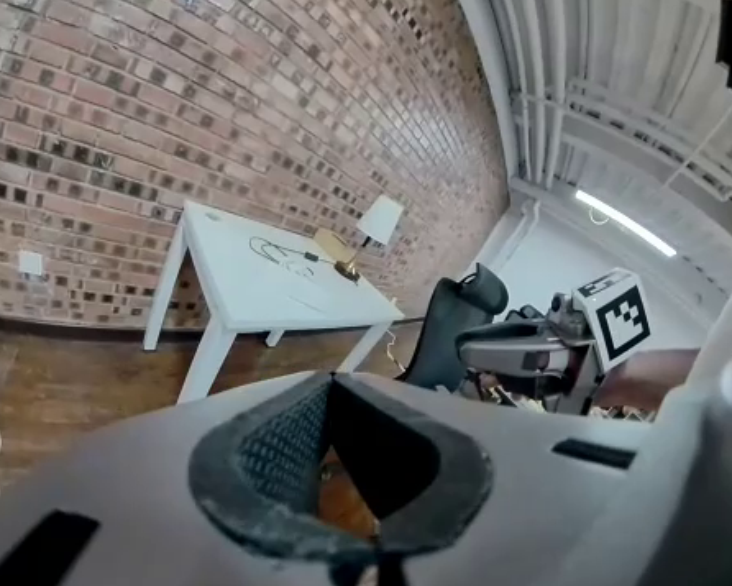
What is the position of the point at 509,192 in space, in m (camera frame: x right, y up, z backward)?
(2.218, 1.434, -3.376)

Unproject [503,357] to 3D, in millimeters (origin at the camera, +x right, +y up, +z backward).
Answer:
(136, -66, -238)

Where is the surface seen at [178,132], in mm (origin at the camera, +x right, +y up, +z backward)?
(-580, 495, -536)

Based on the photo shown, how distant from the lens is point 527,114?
167.8 cm

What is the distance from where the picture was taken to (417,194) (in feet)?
5.56

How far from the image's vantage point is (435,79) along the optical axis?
109.4 cm

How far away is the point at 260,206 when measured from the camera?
93.2 cm

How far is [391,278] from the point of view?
2.27 meters

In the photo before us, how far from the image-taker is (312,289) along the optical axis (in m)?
0.77

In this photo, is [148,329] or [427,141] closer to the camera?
[148,329]

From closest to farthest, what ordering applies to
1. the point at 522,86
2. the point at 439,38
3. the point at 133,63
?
the point at 133,63, the point at 439,38, the point at 522,86

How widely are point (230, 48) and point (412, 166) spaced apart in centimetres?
122.0

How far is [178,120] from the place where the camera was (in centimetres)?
51.4

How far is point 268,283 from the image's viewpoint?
627mm

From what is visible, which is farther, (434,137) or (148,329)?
(434,137)

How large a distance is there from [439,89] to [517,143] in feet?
6.60

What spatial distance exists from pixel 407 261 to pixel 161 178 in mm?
1994

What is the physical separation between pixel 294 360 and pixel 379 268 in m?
0.96

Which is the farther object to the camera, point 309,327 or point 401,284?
point 401,284

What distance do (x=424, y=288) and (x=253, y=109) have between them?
275.4cm

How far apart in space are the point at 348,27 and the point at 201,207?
0.92 metres

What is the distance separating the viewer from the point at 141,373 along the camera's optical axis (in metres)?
0.81

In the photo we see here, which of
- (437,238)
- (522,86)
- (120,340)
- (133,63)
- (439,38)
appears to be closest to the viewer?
(133,63)
